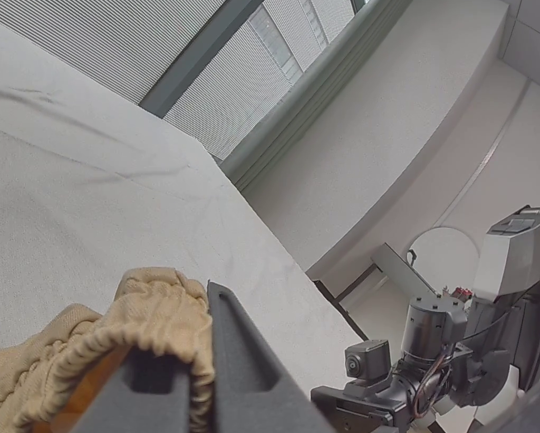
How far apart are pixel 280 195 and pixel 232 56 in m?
1.096

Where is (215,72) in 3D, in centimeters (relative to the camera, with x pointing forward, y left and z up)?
(133.5, 27.1, 78.4)

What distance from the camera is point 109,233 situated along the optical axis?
0.398 m

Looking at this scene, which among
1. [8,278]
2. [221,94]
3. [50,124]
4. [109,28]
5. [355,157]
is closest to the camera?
[8,278]

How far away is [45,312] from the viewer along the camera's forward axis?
231 millimetres

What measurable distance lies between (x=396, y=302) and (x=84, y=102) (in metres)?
2.637

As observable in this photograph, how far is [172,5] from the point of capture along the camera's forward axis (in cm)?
96.8

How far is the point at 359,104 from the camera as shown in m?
1.986

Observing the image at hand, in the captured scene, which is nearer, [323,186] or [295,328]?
[295,328]

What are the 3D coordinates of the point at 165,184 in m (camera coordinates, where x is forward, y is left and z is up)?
(0.717, 0.285, 0.084)

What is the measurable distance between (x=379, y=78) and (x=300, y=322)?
6.313 feet

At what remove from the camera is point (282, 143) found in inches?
79.41

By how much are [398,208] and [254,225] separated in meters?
1.858

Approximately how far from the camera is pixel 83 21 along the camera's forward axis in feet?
2.444

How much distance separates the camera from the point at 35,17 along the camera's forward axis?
592 mm

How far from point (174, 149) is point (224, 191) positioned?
0.904 feet

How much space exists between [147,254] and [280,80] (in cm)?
164.1

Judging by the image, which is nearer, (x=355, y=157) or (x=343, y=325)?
(x=343, y=325)

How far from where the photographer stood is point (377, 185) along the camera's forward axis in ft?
6.337

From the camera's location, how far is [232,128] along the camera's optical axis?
1.754 m

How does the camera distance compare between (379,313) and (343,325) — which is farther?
(379,313)

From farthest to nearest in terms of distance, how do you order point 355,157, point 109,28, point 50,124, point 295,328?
point 355,157, point 109,28, point 295,328, point 50,124

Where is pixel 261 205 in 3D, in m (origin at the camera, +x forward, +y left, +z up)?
(2.151, 0.064, 0.087)
